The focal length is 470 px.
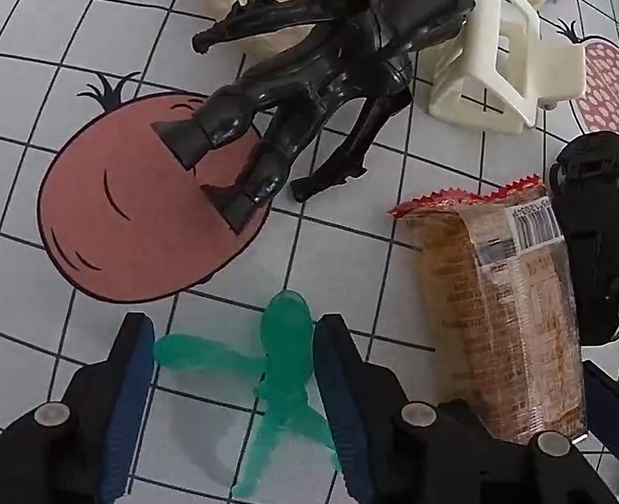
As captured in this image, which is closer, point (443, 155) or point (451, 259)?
point (451, 259)

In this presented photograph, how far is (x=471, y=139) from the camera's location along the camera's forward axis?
15.4 cm

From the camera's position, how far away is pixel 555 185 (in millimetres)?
157

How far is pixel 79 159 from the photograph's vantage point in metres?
0.13

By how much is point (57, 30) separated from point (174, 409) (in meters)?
0.13

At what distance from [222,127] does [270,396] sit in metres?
0.07

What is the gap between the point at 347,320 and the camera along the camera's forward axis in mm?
138

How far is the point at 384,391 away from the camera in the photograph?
0.09 meters

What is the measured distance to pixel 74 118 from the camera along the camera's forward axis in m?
0.13

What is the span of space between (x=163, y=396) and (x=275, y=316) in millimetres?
39

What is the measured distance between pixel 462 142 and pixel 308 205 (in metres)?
0.06

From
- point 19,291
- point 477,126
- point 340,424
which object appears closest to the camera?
point 340,424

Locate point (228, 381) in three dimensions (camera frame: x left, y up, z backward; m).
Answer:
(0.022, -0.037, -0.128)

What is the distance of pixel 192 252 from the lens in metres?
0.13

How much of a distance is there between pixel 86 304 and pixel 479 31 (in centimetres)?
14.1

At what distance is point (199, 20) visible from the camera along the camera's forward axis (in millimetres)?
140

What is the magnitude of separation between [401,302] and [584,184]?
78 millimetres

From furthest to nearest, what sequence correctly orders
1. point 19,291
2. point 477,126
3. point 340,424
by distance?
point 477,126 > point 19,291 > point 340,424

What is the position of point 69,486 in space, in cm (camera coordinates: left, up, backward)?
(3.6, -3.8, -6.0)

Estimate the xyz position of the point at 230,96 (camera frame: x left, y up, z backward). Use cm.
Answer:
(1.8, 3.6, -10.4)

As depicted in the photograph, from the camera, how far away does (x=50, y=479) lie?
0.06 metres

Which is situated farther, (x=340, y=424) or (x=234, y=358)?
(x=234, y=358)

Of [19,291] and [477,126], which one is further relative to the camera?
[477,126]
